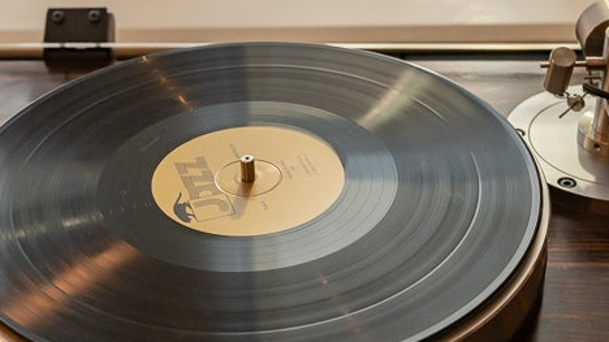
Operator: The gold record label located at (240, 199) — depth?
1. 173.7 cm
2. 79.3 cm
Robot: 2
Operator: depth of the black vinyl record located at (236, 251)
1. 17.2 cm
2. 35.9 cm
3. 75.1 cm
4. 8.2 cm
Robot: 3
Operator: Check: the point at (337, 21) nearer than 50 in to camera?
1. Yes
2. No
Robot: 1
